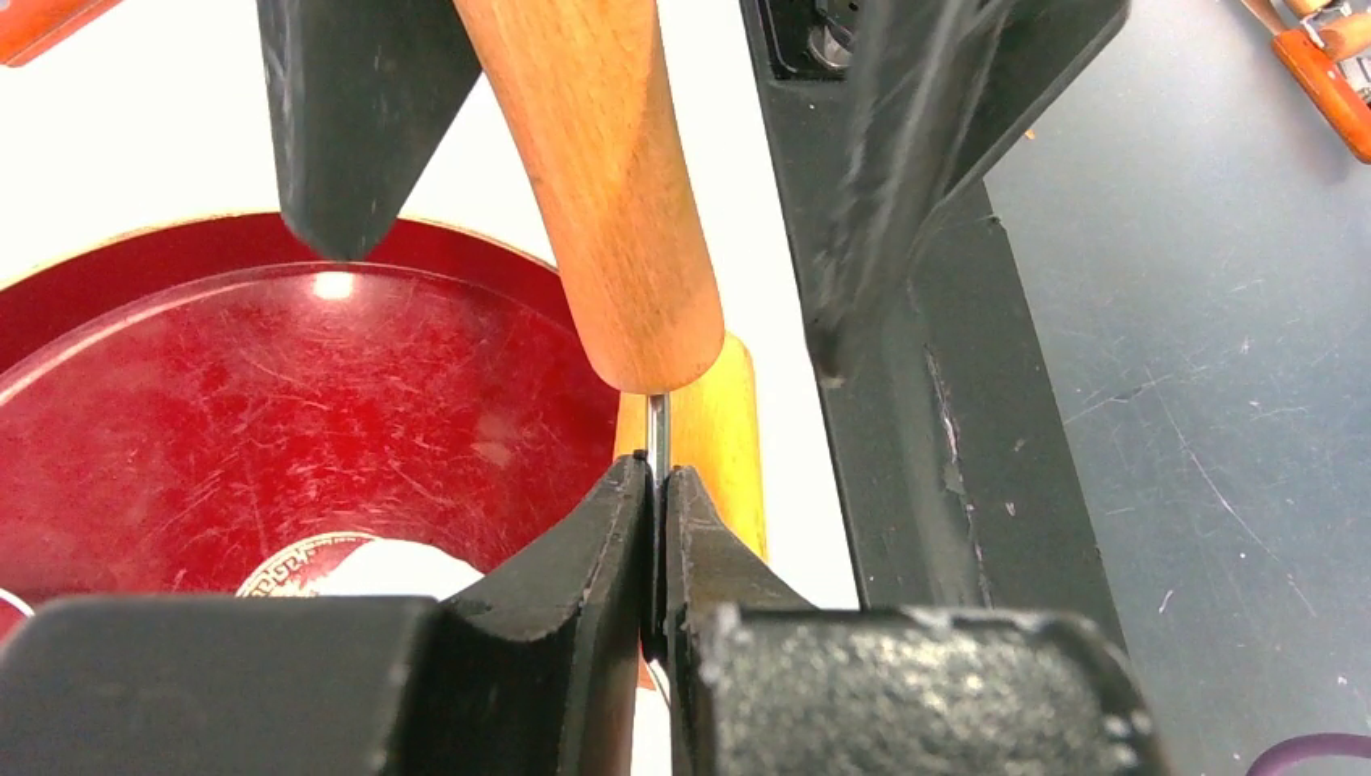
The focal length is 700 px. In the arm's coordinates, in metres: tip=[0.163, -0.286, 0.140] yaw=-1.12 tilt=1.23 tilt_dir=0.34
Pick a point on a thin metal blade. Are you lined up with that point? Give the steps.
Thin metal blade: pixel (655, 424)
Going straight down, the gripper lands at: (657, 476)
Gap right in the picture ≈ -0.003 m
Gap up in the picture ≈ 0.007 m
Picture right, in the arm's axes = (cos(yaw), sin(yaw)) = (cos(-1.12), sin(-1.12)) = (0.436, -0.900)
Picture up, in the arm's axes = (-sin(yaw), cos(yaw)) = (0.900, 0.436)
Move = gap right * picture right + gap up * picture up = -0.003 * (0.436, -0.900) + 0.007 * (0.900, 0.436) = (0.005, 0.006) m
New position = tip + move = (0.163, -0.286) + (0.005, 0.006) = (0.168, -0.280) m
Length of the move = sqrt(0.005^2 + 0.006^2) = 0.008 m
Lined up (within 0.02 m)? 0.008 < 0.02, so yes
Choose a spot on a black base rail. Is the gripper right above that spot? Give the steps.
Black base rail: pixel (954, 421)
Going straight down, the gripper lands at: (657, 476)
Gap right in the picture ≈ 0.181 m
Gap up in the picture ≈ 0.067 m
Picture right, in the arm's axes = (cos(yaw), sin(yaw)) = (cos(-1.12), sin(-1.12)) = (0.436, -0.900)
Picture up, in the arm's axes = (-sin(yaw), cos(yaw)) = (0.900, 0.436)
Move = gap right * picture right + gap up * picture up = 0.181 * (0.436, -0.900) + 0.067 * (0.900, 0.436) = (0.139, -0.134) m
New position = tip + move = (0.163, -0.286) + (0.139, -0.134) = (0.302, -0.420) m
Length of the move = sqrt(0.139^2 + (-0.134)^2) = 0.193 m
Lined up (within 0.02 m)? 0.193 >= 0.02, so no
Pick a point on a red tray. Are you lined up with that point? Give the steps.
Red tray: pixel (243, 421)
Going straight down, the gripper lands at: (657, 476)
Gap right in the picture ≈ -0.121 m
Gap up in the picture ≈ 0.039 m
Picture right, in the arm's axes = (cos(yaw), sin(yaw)) = (cos(-1.12), sin(-1.12)) = (0.436, -0.900)
Picture up, in the arm's axes = (-sin(yaw), cos(yaw)) = (0.900, 0.436)
Move = gap right * picture right + gap up * picture up = -0.121 * (0.436, -0.900) + 0.039 * (0.900, 0.436) = (-0.018, 0.126) m
New position = tip + move = (0.163, -0.286) + (-0.018, 0.126) = (0.145, -0.160) m
Length of the move = sqrt((-0.018)^2 + 0.126^2) = 0.127 m
Lined up (within 0.02 m)? 0.127 >= 0.02, so no
